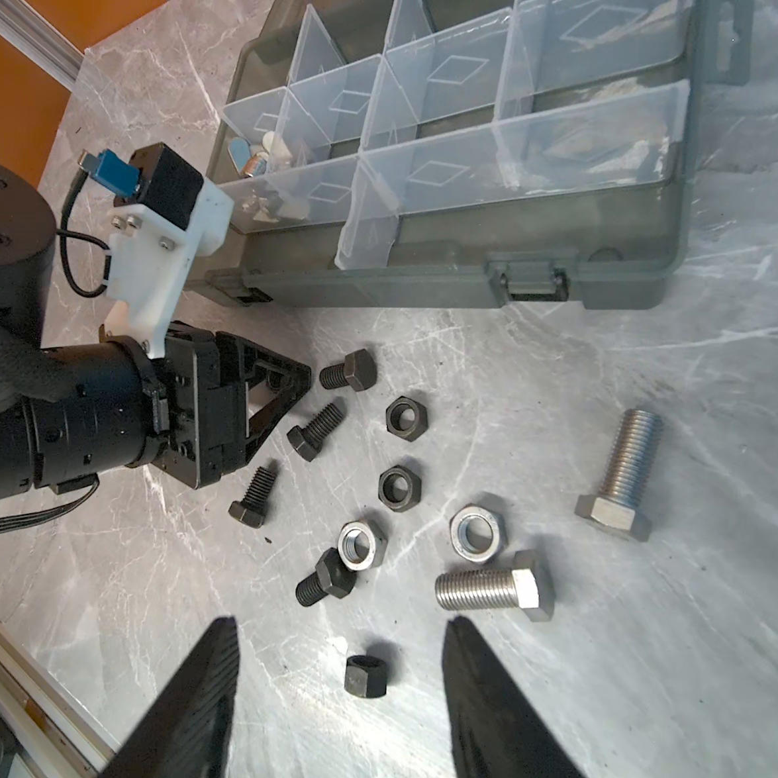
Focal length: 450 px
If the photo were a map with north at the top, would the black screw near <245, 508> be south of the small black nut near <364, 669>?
No.
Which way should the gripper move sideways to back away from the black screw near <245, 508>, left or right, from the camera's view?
Right.
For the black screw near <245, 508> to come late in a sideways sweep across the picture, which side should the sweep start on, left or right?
Right.
